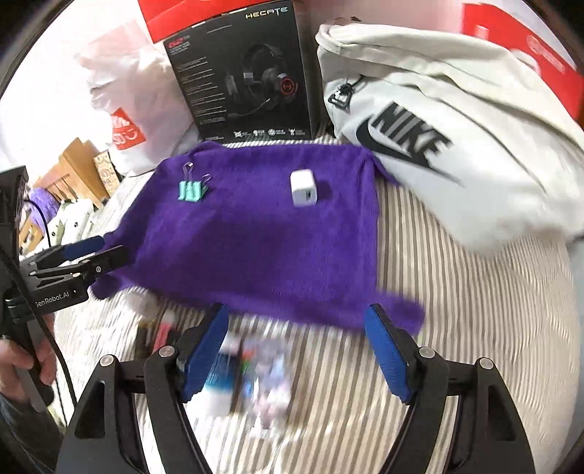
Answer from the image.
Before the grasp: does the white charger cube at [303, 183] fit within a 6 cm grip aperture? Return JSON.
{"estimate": true}

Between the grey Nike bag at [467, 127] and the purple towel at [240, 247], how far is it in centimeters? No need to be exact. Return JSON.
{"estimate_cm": 26}

